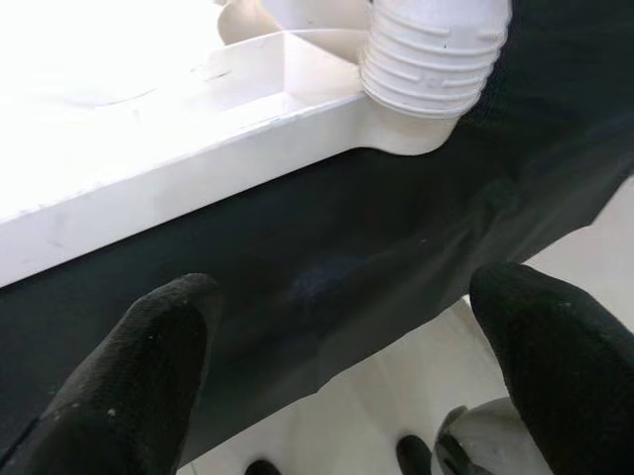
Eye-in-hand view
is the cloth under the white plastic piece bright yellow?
no, it's black
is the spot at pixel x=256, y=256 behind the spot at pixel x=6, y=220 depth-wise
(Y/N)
Y
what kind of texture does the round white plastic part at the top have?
raised ridges running around it
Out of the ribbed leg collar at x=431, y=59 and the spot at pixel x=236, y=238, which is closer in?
the ribbed leg collar at x=431, y=59
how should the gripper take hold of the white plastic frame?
grip it firmly by its straight edge
